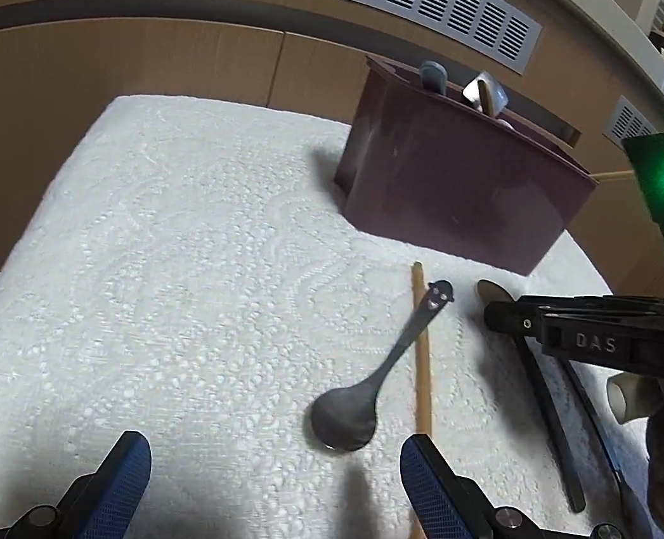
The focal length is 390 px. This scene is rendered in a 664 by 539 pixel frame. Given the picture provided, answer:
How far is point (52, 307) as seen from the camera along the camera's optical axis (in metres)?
0.14

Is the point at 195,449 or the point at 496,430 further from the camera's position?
the point at 496,430

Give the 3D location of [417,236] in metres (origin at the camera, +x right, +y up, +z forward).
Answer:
(0.060, 0.024, 0.268)

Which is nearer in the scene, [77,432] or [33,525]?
[33,525]

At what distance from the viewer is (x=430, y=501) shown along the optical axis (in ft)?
0.28

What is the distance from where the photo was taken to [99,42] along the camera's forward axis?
0.31 metres

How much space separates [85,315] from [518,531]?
0.17 m

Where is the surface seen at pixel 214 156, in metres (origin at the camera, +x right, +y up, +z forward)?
(-0.087, 0.089, 0.281)

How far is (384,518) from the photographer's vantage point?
0.12 m

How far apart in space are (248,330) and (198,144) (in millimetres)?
190

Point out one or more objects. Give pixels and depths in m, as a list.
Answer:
- metal spoon (360, 389): 0.165 m

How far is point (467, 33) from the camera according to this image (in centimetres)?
37.8

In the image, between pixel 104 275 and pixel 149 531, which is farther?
pixel 104 275

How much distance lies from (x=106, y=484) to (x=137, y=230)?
15.4cm

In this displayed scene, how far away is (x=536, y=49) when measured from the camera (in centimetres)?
39.2

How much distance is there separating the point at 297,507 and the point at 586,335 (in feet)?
0.46

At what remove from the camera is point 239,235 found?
218mm

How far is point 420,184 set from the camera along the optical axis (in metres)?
0.24
